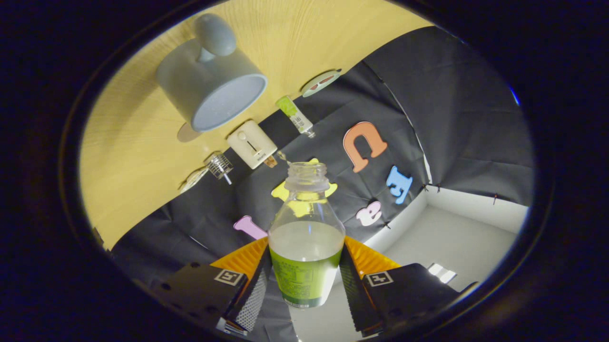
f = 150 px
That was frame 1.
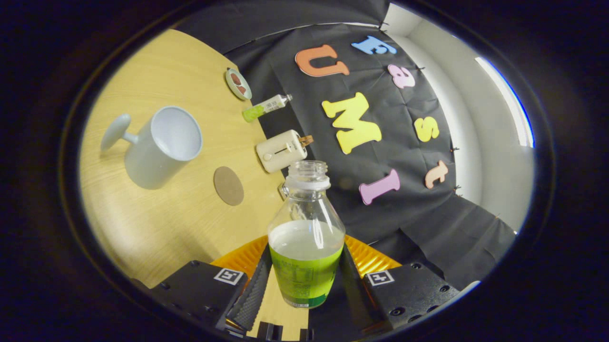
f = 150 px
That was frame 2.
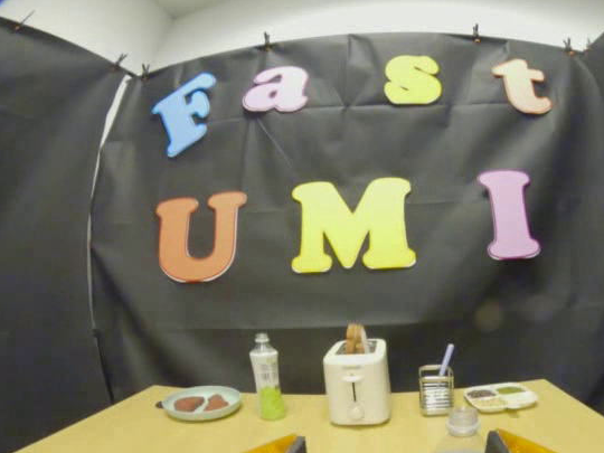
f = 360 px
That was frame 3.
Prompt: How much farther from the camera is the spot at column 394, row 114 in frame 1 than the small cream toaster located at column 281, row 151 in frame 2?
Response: 330 mm

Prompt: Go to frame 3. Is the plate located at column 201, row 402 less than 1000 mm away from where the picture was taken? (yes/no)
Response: Yes

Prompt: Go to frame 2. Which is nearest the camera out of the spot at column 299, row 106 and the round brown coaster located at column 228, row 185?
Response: The round brown coaster located at column 228, row 185

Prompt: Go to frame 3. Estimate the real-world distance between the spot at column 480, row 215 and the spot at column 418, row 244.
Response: 203 mm

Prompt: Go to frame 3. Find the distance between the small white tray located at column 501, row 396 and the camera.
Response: 586 mm

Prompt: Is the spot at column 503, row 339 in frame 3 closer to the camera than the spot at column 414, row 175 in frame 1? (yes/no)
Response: Yes

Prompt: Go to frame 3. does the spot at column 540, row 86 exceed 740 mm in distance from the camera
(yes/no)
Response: Yes

